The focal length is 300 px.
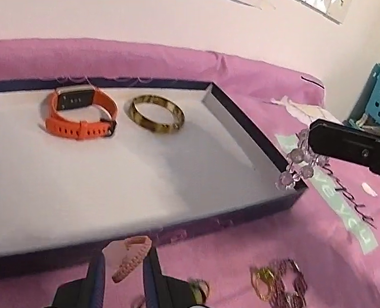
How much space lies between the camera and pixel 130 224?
0.21 m

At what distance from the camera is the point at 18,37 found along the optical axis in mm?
293

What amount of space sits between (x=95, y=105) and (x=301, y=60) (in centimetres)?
48.3

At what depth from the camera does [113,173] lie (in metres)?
0.24

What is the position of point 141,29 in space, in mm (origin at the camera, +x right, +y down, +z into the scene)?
(-59, -169, 379)

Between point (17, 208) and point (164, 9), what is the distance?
32.0 centimetres

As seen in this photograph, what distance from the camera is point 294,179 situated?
19.4cm

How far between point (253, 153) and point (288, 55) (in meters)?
0.33

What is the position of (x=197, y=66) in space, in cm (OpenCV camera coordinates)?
(1.5, -13.1, 44.2)

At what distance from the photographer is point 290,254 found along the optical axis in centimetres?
25.1

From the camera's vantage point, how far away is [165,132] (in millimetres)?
310

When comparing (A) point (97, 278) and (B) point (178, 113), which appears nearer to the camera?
(A) point (97, 278)

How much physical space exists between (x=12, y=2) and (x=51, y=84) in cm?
11.9

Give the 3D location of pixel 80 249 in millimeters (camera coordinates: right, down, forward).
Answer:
(-61, 54, 155)

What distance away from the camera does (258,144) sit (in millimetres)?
335

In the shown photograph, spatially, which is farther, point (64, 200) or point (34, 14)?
point (34, 14)

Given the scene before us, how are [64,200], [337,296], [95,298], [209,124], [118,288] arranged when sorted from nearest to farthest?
1. [95,298]
2. [118,288]
3. [64,200]
4. [337,296]
5. [209,124]

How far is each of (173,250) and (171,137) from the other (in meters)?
0.13

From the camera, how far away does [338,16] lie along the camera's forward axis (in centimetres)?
56.1

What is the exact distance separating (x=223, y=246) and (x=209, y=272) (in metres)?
0.03

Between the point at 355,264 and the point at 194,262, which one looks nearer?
the point at 194,262

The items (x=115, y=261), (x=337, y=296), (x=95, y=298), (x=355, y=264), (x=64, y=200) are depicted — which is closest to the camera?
(x=95, y=298)

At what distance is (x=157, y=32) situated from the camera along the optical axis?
395mm
